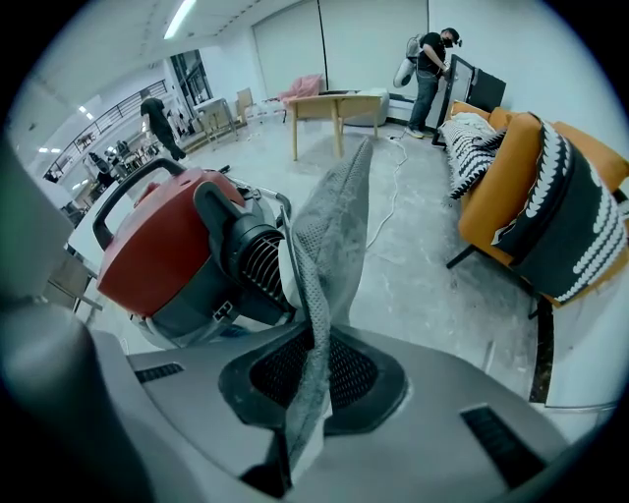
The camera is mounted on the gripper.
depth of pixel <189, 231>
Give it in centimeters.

roughly 10.6 centimeters

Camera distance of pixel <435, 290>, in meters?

roughly 0.431 meters

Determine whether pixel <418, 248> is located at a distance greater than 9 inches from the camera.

yes

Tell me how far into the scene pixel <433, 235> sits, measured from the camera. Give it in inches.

roughly 21.8 inches

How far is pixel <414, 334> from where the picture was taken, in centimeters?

roughly 37.1 centimeters

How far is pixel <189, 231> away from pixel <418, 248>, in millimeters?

roughly 674 millimeters

